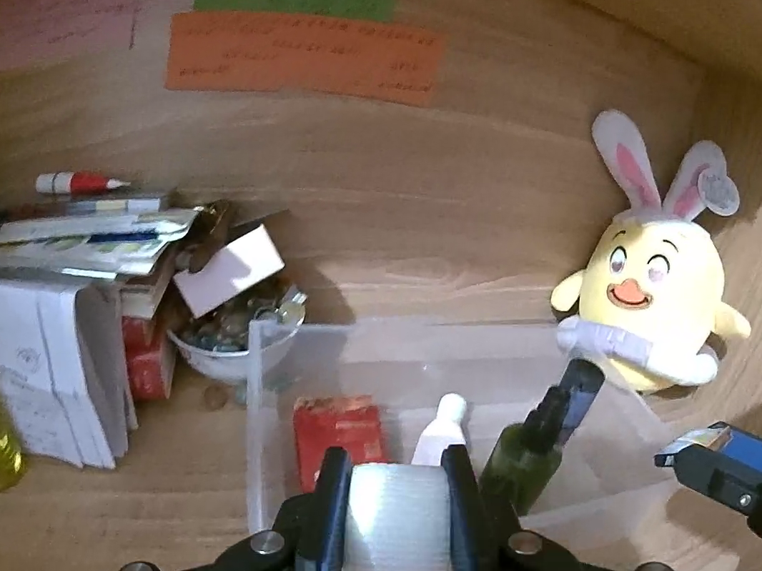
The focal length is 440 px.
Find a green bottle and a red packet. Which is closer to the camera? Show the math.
Green bottle: pixel (523, 462), depth ≈ 24.1 cm
Red packet: pixel (348, 424), depth ≈ 27.6 cm
Comparison: 24.1 < 27.6
Closer to the camera: green bottle
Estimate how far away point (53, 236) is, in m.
0.196
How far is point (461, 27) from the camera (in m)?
0.281
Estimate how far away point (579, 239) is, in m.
0.441
